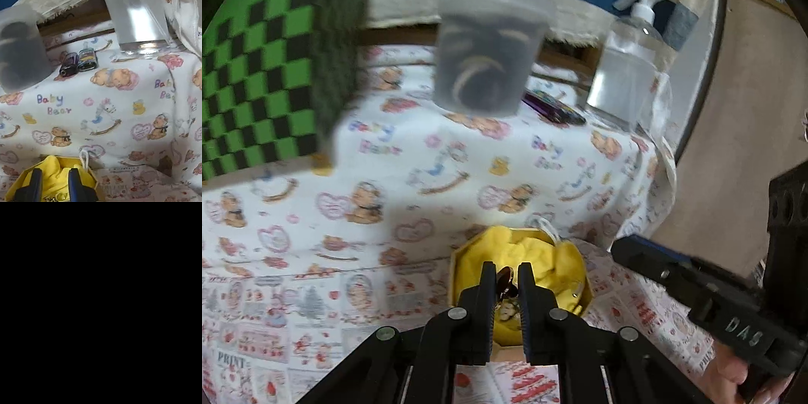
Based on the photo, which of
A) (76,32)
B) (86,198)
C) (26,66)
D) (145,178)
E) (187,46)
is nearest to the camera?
(86,198)

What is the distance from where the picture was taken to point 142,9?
0.186 metres

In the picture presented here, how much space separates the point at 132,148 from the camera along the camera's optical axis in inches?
8.42

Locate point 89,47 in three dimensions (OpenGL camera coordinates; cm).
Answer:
(-1.4, 8.3, -26.0)

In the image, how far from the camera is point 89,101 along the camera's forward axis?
0.597 feet

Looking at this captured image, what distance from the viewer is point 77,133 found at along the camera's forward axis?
204 mm

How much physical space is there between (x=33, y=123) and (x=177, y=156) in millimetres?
189

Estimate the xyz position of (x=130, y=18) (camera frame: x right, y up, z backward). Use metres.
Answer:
(0.043, 0.106, -0.201)

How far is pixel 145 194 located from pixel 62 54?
0.778 feet

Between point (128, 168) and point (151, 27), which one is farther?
point (128, 168)

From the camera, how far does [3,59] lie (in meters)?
0.179

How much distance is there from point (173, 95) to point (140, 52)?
6.3cm

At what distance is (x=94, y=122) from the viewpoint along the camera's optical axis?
192 millimetres

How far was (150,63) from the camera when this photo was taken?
174mm

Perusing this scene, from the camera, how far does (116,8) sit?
19.9cm

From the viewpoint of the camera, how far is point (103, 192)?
0.652 feet

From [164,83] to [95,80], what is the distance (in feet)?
0.247

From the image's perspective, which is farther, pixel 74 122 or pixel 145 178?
pixel 145 178

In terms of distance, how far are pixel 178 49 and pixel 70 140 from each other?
18.0 cm

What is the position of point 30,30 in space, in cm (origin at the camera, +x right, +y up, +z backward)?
(-7.9, 9.0, -18.4)

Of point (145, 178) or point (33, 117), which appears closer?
point (33, 117)

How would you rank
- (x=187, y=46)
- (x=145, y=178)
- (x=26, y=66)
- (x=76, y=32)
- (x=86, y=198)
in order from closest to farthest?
(x=86, y=198)
(x=187, y=46)
(x=26, y=66)
(x=145, y=178)
(x=76, y=32)

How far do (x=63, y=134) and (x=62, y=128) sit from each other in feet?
0.038
